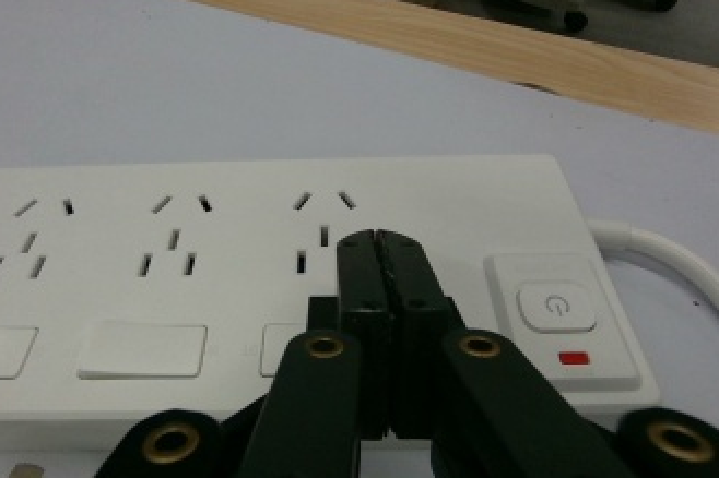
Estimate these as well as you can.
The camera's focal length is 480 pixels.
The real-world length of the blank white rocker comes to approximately 3 centimetres.
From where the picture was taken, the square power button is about 12 centimetres away.
